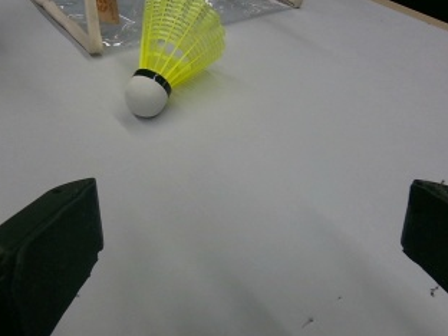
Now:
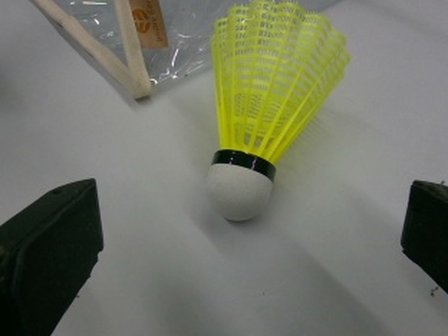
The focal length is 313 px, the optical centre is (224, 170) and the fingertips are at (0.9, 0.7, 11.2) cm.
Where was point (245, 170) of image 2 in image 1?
[151, 80]
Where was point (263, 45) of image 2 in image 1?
[168, 12]
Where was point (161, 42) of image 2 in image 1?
[114, 20]
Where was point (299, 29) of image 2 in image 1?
[189, 5]
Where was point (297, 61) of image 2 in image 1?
[187, 22]
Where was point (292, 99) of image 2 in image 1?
[182, 45]
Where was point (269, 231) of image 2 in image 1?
[164, 127]
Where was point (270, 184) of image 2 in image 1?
[166, 96]
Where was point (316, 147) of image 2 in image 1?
[208, 91]
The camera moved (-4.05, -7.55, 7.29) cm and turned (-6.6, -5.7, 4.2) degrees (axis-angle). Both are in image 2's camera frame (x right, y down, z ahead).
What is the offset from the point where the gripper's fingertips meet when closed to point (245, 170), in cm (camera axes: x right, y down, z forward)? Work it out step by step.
Match in image 1: (151, 80)
Lens distortion: small
With the camera's turn undone = (151, 80) rotated by (6.6, 5.7, -4.2) degrees = (173, 46)
Parallax in y = 46 - 170 = -124 px
Pixels from centre = 46 - 170 = -124 px
Depth = (focal length · move down - pixels from centre · move ahead) / parallax = (313 · (-7.55) - (-124) · 7.29) / (-124) = (-2363.15 - (-903.96)) / (-124) = -1459.19 / (-124) = 11.8 cm
Right of the camera = (x - centre x) · depth / focal length = (245 - 224) · 11.8 / 313 = 0.8 cm
Down from the camera = (y - centre y) · depth / focal length = (170 - 170) · 11.8 / 313 = 0.0 cm
From the fingertips = (right, down, depth) - fingertips = (0.8, 0.0, 11.8) - (0.9, 0.7, 11.2) = (-0.1, -0.7, 0.6) cm
If I closed now, would that point be between the fingertips? maybe
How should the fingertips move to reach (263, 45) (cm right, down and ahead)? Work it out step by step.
Match in image 1: (168, 12)
Lens distortion: small
With the camera's turn undone = (168, 12) rotated by (6.6, 5.7, -4.2) degrees = (184, -30)
Parallax in x = 184 - 263 = -79 px
Pixels from centre = 184 - 224 = -40 px
Depth = (focal length · move right - pixels from centre · move ahead) / parallax = (313 · (-4.05) - (-40) · 7.29) / (-79) = (-1267.65 - (-291.6)) / (-79) = -976.05 / (-79) = 12.4 cm
Right of the camera = (x - centre x) · depth / focal length = (263 - 224) · 12.4 / 313 = 1.5 cm
Down from the camera = (y - centre y) · depth / focal length = (45 - 170) · 12.4 / 313 = -5.0 cm
From the fingertips = (right, down, depth) - fingertips = (1.5, -5.0, 12.4) - (0.9, 0.7, 11.2) = (0.6, -5.7, 1.2) cm
If I closed now, would that point be between the fingertips? no
